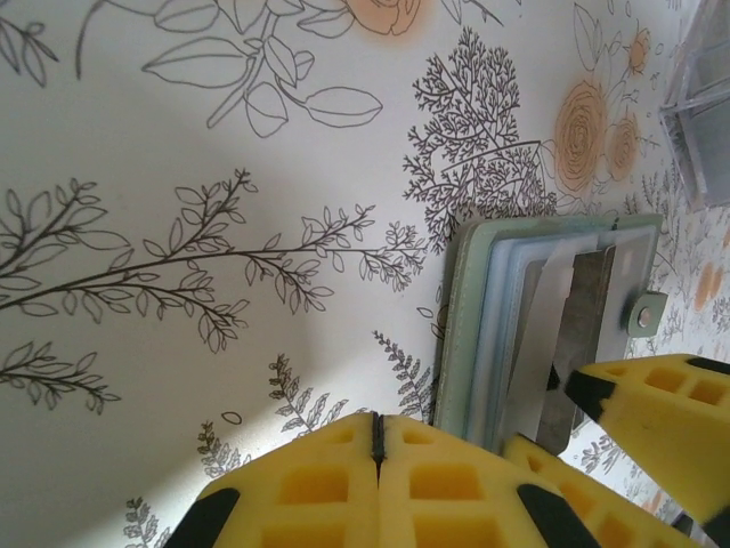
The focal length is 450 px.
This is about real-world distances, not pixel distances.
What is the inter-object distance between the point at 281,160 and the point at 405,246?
42mm

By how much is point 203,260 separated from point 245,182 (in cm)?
1.7

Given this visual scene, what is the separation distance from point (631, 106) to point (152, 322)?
8.04 inches

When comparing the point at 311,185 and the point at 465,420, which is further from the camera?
the point at 465,420

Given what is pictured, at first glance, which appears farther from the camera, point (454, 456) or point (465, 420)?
point (465, 420)

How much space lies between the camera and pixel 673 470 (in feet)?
0.481

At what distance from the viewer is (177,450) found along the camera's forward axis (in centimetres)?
8.7

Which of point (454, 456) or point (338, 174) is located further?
point (338, 174)

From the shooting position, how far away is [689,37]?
0.215 m

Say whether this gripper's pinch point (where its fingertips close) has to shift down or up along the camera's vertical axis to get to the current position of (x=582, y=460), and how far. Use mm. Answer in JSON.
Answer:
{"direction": "down", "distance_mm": 68}

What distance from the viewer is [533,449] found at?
0.137 meters

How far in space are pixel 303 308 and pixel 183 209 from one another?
1.34 inches

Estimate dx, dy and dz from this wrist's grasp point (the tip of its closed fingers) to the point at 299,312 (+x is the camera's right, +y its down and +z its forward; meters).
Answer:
(-0.017, -0.026, 0.005)

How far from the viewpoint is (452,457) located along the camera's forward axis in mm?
71

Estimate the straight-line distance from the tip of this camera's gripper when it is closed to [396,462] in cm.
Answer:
2.4

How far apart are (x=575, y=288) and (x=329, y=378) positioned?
0.101 m

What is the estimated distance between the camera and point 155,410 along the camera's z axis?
0.082 m

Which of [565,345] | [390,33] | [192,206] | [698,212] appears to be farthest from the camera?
[698,212]

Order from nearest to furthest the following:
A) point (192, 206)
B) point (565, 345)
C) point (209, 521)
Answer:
point (209, 521)
point (192, 206)
point (565, 345)

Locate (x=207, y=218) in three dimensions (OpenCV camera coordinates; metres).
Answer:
(-0.030, -0.010, 0.081)

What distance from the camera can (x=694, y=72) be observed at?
21.4cm

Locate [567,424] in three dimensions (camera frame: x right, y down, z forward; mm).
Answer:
(82, 61, 181)

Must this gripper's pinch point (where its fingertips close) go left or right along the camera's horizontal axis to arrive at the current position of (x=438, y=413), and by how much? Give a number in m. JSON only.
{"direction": "right", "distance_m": 0.020}

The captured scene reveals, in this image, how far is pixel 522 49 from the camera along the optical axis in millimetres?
132

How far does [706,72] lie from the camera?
0.211 meters

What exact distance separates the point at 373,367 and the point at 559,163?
102 mm

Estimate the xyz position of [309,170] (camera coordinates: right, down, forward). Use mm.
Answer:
(-12, -22, 93)
